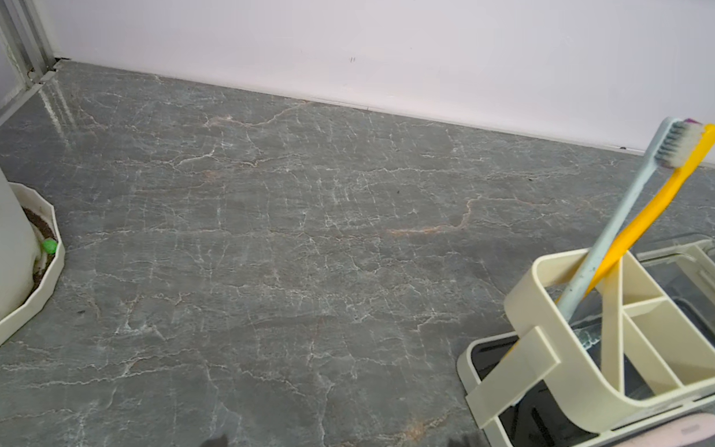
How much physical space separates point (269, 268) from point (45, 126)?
28.5 cm

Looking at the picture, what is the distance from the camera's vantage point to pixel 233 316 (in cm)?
28.9

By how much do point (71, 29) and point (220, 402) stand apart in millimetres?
482

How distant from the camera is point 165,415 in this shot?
237 millimetres

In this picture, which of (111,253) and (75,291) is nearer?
(75,291)

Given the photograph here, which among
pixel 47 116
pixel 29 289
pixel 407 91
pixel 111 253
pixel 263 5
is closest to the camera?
pixel 29 289

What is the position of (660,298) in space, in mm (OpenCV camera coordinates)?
(162, 39, 219)

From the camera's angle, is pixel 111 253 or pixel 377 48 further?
pixel 377 48

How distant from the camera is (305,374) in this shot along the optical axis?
270 millimetres

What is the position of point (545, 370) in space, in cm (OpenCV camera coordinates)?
(9.7, 7.2, 20.6)

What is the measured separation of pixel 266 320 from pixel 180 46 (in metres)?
0.372

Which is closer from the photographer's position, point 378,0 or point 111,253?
point 111,253

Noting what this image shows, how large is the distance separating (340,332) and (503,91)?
1.268ft

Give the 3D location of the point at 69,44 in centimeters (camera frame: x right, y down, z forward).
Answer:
(-36.9, -21.2, 48.3)

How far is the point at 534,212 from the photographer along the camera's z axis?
430 mm

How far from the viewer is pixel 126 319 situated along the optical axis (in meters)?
0.272

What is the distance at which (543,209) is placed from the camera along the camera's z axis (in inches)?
17.14

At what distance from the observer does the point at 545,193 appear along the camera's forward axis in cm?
45.3

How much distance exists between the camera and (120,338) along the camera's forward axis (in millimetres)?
262

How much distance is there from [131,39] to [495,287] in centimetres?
50.2

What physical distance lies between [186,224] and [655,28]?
55.1 cm

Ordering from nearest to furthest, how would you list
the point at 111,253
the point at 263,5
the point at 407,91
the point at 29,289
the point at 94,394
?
the point at 94,394 < the point at 29,289 < the point at 111,253 < the point at 263,5 < the point at 407,91

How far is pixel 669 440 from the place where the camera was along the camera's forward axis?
28.4cm
